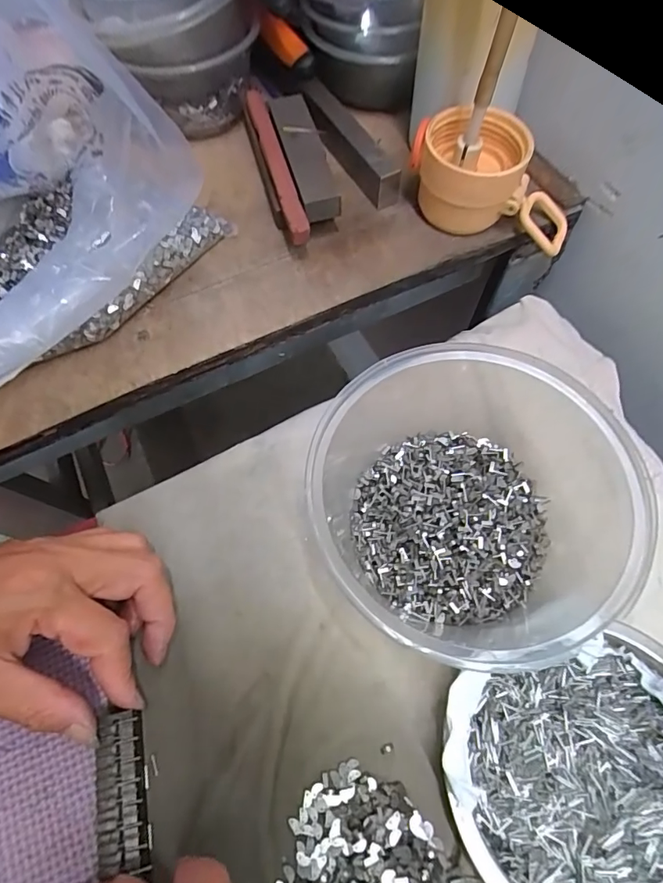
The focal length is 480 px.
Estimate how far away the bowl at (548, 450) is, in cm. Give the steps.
Edges: (306, 507), (657, 507)
Physical span ≈ 16.4 cm
Apparent span = 657 - 306 = 351 px
Distance from the camera = focal length × physical span / apparent span = 480 × 16.4 / 351 = 22.4 cm
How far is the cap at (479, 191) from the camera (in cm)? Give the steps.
Edges: (420, 210), (562, 211)
Physical span ≈ 9.0 cm
Apparent span = √((562 - 420)² + (211 - 210)²) = 142 px
Distance from the camera = focal length × physical span / apparent span = 480 × 9.0 / 142 = 30.4 cm
